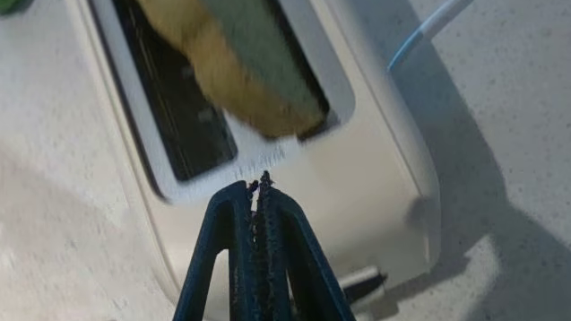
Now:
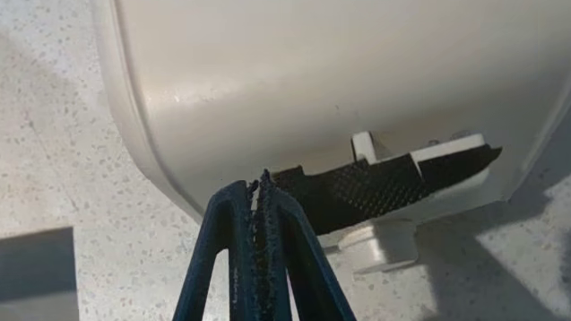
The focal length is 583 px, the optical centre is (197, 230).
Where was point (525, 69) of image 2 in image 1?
[394, 225]
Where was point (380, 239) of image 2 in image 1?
hidden
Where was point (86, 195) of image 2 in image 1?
[123, 295]
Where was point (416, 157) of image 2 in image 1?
[339, 283]
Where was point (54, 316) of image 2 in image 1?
out of view
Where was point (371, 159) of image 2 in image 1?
hidden
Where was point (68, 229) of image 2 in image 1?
out of view
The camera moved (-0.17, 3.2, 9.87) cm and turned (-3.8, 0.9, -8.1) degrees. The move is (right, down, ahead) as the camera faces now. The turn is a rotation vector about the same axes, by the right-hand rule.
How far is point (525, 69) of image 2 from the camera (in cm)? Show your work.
Same point in image 1: (394, 225)
Lens distortion: small
Without the rotation = (394, 225) rotated by (3.8, -0.9, 8.1) degrees = (386, 214)
Shift in y = 214 - 69 = 145 px
Pixels from centre = 214 - 230 = -16 px
Depth = (focal length × move down - pixels from centre × move ahead) / shift = (583 × 3.2 - (-16) × 9.87) / 145 = (1865.6 - (-157.92)) / 145 = 2023.52 / 145 = 14.0 cm
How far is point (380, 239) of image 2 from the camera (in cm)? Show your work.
Same point in image 1: hidden, so can't triangulate
Estimated depth ≈ 23.0 cm
